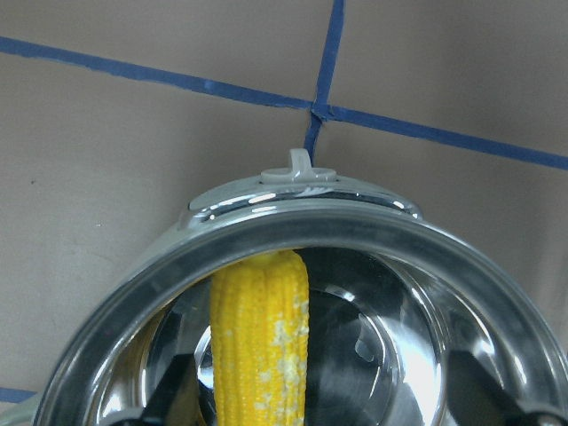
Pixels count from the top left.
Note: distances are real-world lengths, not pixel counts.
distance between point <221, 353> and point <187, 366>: 7.7 centimeters.
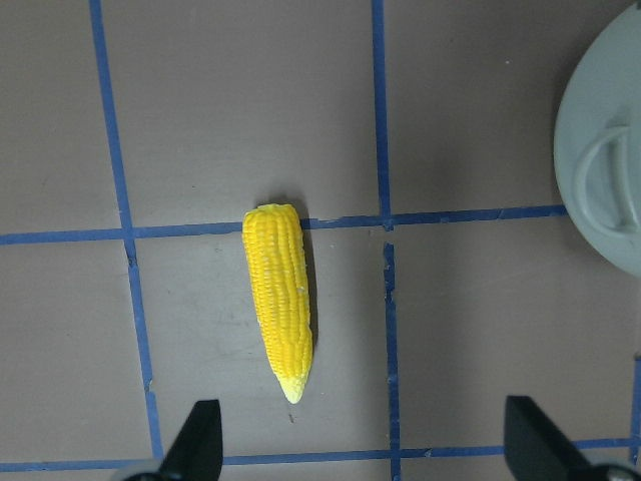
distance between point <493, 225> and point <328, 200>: 15.2 centimeters.
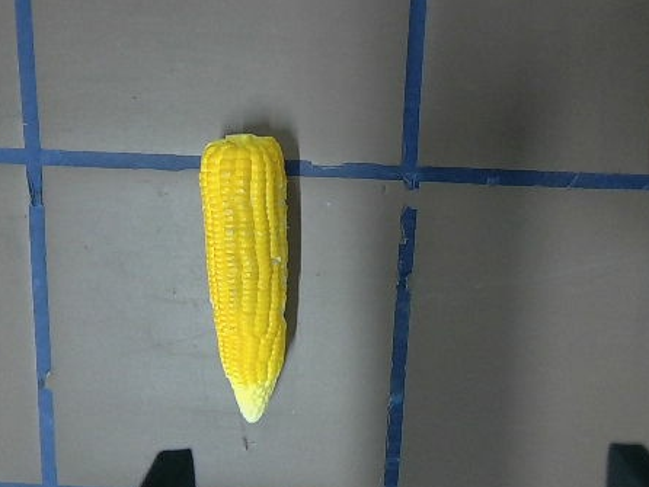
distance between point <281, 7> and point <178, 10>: 6.2 centimeters.
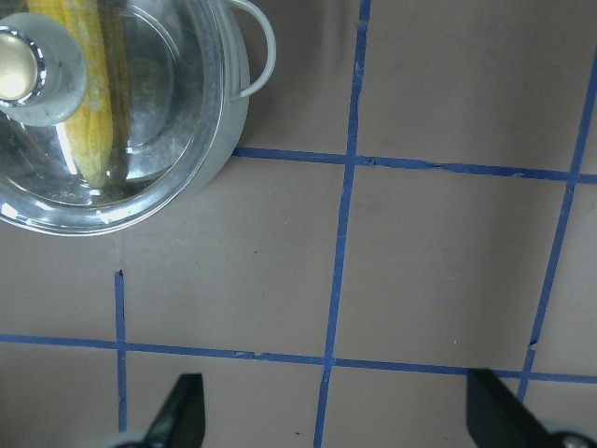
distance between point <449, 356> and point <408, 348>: 5.0 centimeters.
